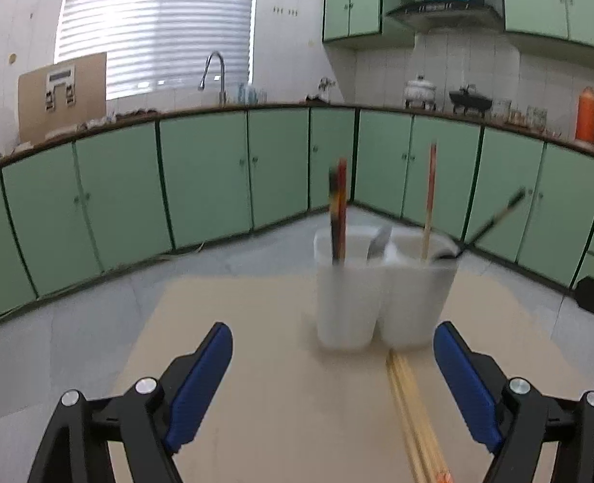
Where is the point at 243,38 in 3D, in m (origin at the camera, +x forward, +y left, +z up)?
(1.781, 0.440, 1.477)

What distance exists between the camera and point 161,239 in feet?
4.82

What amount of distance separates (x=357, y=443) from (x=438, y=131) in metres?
1.71

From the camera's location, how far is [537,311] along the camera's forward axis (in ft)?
3.33

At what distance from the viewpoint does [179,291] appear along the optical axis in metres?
0.43

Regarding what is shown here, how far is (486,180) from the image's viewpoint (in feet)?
4.39

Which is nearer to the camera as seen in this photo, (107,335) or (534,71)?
(107,335)

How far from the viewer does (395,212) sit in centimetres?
194.6

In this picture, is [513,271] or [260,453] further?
[513,271]

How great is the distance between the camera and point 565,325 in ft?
2.95

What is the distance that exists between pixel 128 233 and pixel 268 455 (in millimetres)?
1427

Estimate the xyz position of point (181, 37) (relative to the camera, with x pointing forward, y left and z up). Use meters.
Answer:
(1.531, 0.822, 1.352)

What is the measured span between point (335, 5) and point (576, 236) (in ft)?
7.88

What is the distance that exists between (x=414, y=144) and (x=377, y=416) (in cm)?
174.4

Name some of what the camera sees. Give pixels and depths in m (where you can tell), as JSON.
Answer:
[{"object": "black ladle", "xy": [491, 223]}, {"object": "white two-compartment utensil holder", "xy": [376, 294], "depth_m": 0.283}, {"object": "beige table", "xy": [260, 416], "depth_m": 0.244}, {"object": "light chopstick", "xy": [429, 202]}]

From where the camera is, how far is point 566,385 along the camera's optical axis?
208 millimetres

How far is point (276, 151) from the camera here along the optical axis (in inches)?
66.35

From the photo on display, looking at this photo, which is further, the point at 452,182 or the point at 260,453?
the point at 452,182
